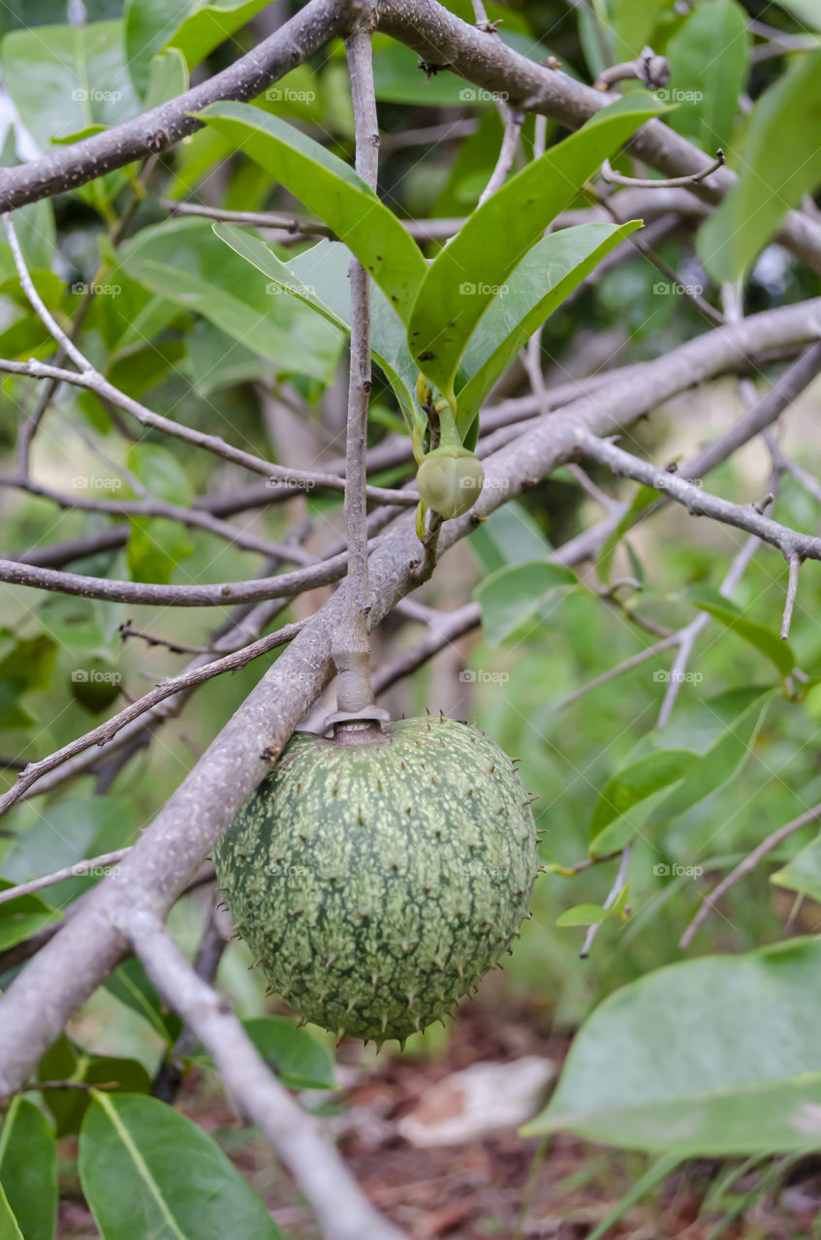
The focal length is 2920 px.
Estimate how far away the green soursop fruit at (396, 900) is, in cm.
86.3
